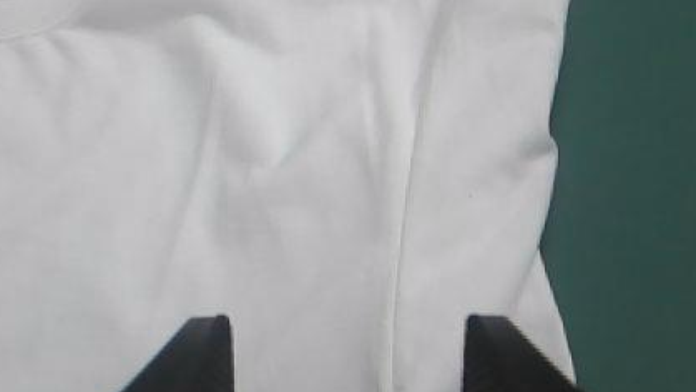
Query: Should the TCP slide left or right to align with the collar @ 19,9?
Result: From what I can see, left.
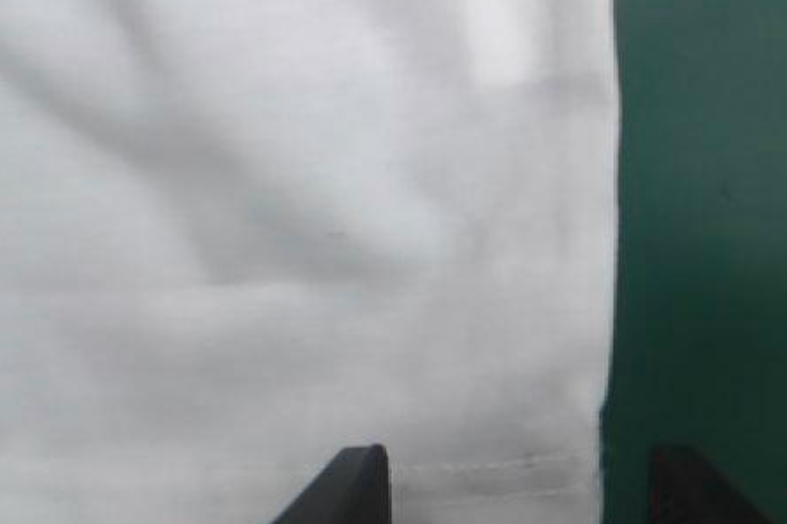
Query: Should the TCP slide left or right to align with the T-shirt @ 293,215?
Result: From what I can see, left.
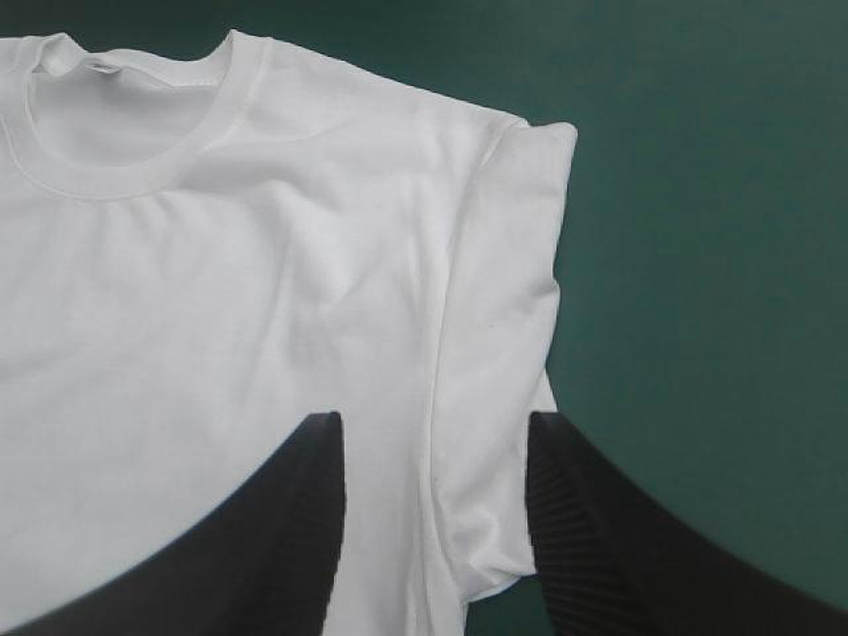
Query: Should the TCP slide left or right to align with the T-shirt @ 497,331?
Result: From what I can see, right.
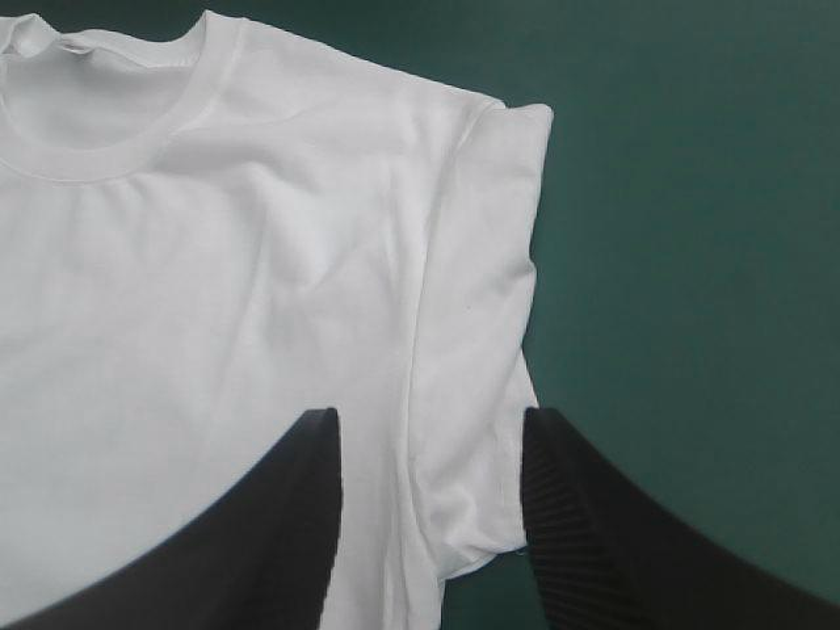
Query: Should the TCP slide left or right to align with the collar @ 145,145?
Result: From what I can see, left.
